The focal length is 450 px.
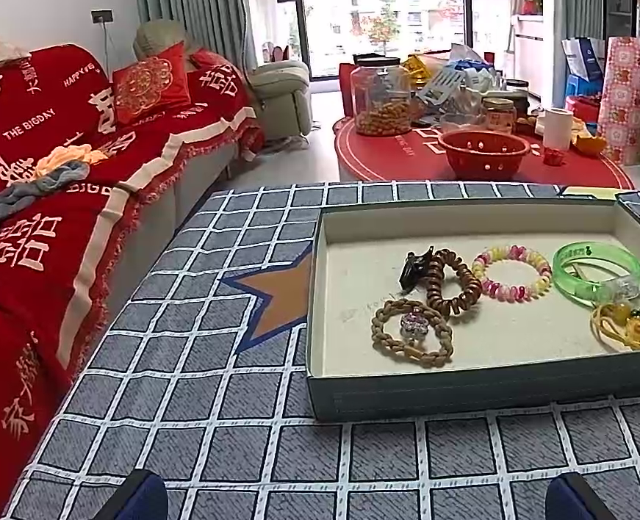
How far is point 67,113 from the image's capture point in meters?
1.68

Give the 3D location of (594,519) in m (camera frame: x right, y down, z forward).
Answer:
(0.055, 0.050, 0.068)

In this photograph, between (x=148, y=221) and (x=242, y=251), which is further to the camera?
(x=148, y=221)

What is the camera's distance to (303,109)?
2.51 metres

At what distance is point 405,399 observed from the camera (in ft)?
0.73

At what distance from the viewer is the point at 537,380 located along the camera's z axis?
21.1 cm

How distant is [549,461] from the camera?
18.9cm

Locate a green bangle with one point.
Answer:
(597, 271)

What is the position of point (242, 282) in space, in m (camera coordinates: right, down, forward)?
(-0.065, 0.018, 0.376)

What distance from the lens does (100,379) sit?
0.942ft

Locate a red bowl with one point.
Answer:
[486,153]

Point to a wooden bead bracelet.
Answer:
[412,330]

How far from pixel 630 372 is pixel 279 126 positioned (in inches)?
98.12

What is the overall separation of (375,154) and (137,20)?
2.87 meters

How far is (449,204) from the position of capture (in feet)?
1.28

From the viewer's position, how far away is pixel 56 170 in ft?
3.83

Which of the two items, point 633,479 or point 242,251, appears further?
point 242,251

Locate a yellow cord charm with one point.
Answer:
(623, 325)

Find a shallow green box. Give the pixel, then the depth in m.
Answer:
(525,384), 0.213 m

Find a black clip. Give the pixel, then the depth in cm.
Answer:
(415, 270), 32.7 cm

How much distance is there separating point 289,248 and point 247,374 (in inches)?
6.29

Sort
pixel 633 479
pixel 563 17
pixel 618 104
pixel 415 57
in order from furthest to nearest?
pixel 563 17, pixel 618 104, pixel 415 57, pixel 633 479

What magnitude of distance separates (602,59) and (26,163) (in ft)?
10.85
